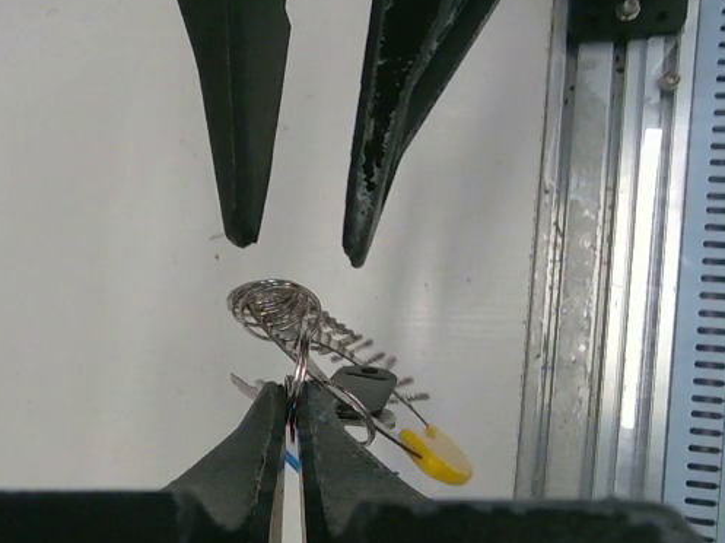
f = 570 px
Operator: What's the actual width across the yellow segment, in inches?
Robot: Roughly 1.1 in.
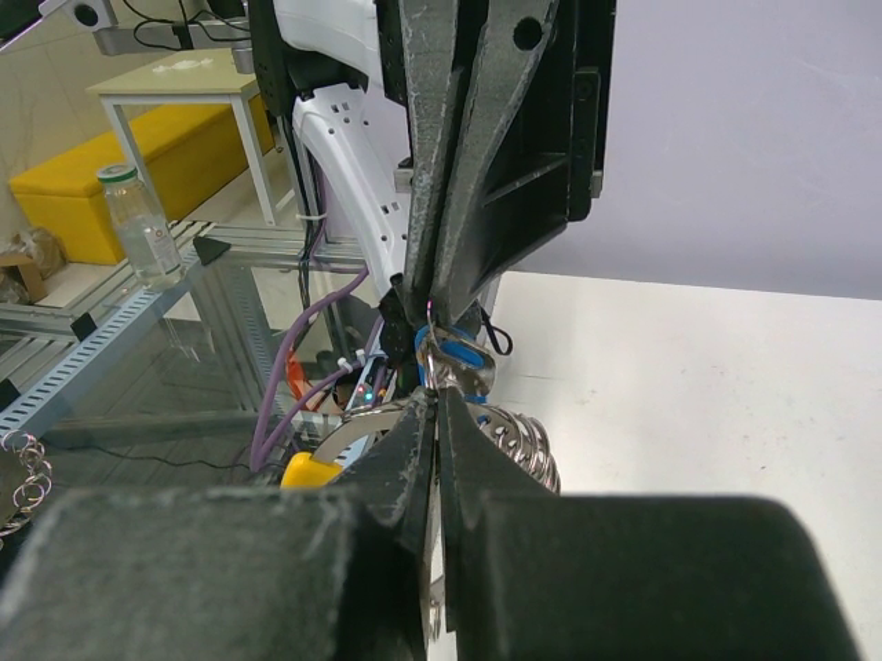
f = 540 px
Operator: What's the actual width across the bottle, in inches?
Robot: Roughly 2.4 in.
